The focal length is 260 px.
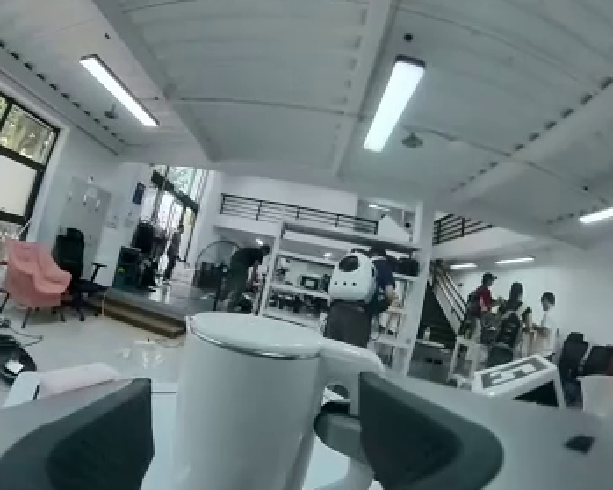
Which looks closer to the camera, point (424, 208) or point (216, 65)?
point (216, 65)

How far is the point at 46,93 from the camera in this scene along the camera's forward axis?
7.130 feet

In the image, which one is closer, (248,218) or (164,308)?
(164,308)

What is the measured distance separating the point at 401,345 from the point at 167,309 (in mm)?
3300

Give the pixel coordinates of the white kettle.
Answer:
(236, 436)

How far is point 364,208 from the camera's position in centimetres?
587.3

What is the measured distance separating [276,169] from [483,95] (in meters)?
2.850

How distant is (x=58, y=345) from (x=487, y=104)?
447.9cm

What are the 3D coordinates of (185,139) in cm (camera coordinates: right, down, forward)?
(-183.7, -167.8, 369.7)

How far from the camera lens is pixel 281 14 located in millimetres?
1560

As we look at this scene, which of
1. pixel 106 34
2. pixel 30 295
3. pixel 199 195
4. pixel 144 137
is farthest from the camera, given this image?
pixel 199 195

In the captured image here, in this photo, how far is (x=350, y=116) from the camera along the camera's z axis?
7.959 feet

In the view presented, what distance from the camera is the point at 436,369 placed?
376.5 centimetres

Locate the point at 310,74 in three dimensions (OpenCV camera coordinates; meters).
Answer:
(0.073, -1.511, 2.155)

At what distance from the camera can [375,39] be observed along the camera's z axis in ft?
4.968

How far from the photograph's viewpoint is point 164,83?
7.391ft

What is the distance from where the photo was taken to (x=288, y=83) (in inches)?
90.89

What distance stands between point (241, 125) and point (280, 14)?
171.1 centimetres
